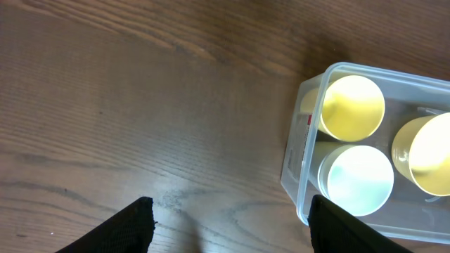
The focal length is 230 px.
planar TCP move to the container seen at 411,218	Right by 30.9 centimeters, down by 23.1 centimeters
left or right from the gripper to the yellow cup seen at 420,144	Right
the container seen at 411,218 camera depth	37.7 centimeters
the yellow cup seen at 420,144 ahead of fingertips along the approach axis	21.0 centimeters
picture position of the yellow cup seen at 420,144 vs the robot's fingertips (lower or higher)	Higher
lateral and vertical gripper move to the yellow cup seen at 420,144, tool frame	Right by 27.8 centimeters, down by 9.3 centimeters
